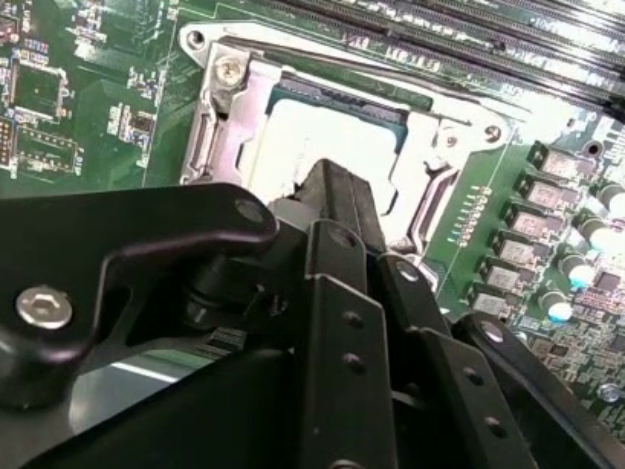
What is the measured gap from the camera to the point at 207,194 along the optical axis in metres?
0.11

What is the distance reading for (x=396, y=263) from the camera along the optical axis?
0.12 m

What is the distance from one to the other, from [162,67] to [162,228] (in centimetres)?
10.4

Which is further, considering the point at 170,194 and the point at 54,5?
the point at 54,5

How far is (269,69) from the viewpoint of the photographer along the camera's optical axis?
176 mm

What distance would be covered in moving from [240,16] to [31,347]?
134mm

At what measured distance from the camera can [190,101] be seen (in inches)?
7.36

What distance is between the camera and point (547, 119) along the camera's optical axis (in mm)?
186

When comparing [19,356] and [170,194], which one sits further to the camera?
[170,194]

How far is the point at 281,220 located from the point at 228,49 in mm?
76

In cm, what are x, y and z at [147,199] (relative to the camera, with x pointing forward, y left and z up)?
(9.9, 2.7, 0.6)

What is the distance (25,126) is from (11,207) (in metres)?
0.13

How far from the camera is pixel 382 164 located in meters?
0.19

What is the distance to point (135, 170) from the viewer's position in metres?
0.20

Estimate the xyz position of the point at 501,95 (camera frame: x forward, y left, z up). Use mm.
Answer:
(182, -56, 41)

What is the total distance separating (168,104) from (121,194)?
98 mm

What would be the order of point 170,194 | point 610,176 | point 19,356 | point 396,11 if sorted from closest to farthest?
1. point 19,356
2. point 170,194
3. point 396,11
4. point 610,176

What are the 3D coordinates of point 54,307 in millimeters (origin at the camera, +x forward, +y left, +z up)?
(70, 31, -9)

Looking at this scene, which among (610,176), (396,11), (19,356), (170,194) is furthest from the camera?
(610,176)

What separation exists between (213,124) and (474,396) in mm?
124

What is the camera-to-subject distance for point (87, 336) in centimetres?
7.0

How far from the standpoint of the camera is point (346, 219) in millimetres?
133
